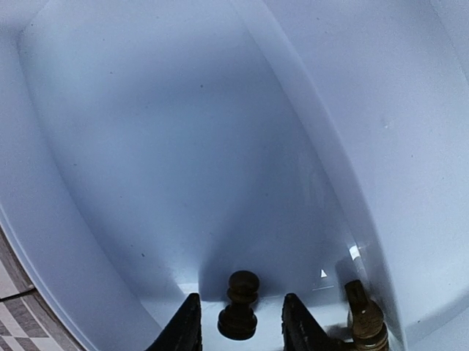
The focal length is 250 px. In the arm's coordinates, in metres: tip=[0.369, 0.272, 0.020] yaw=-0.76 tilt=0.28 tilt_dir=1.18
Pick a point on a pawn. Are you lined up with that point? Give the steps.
Pawn: pixel (237, 319)
Going straight down, the gripper lands at: (242, 306)
Gap right in the picture ≈ -0.001 m
Gap up in the picture ≈ -0.001 m
Picture right, in the arm's axes = (cos(yaw), sin(yaw)) = (cos(-0.76), sin(-0.76)) = (0.725, -0.689)
Picture up, in the arm's axes = (-sin(yaw), cos(yaw)) = (0.689, 0.725)
Move = gap right × picture right + gap up × picture up = -0.001 × (0.725, -0.689) + (-0.001) × (0.689, 0.725) = (-0.001, 0.000) m
Goal = tip + move = (0.369, 0.272) + (-0.001, 0.000) = (0.368, 0.272) m
Length of the move = √((-0.001)² + 0.000²) = 0.001 m
Lined up (within 0.02 m)? 0.001 < 0.02, so yes
